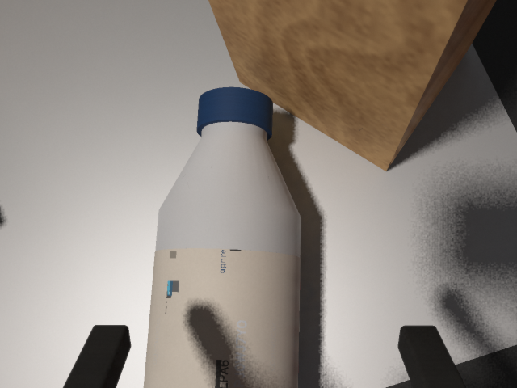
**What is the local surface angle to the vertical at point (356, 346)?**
90 deg

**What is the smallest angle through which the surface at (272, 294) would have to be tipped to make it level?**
45 deg

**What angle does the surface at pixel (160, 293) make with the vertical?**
46 deg

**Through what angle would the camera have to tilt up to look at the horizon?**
75 deg

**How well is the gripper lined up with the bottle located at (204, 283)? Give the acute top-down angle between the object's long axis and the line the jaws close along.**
88 deg

